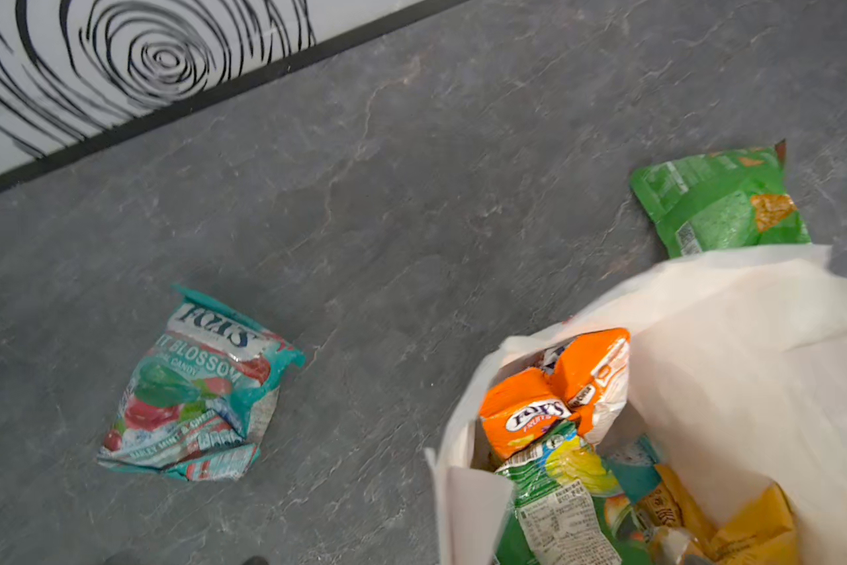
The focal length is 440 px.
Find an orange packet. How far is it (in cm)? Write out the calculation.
Location: (524, 408)
Endpoints: (485, 432), (550, 389)
Size in pixels = √((550 − 485)² + (432 − 389)²) = 78 px
Real size ≈ 4.7 cm
Depth = focal length × real size ÷ size in pixels = 440 × 4.7 ÷ 78 = 26.5 cm
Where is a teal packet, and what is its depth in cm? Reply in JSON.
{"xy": [202, 391], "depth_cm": 32.4}
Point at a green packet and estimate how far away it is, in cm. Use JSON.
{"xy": [714, 198], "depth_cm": 37.1}
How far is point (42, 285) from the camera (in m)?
0.399
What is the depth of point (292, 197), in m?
0.425
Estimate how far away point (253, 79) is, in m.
0.467
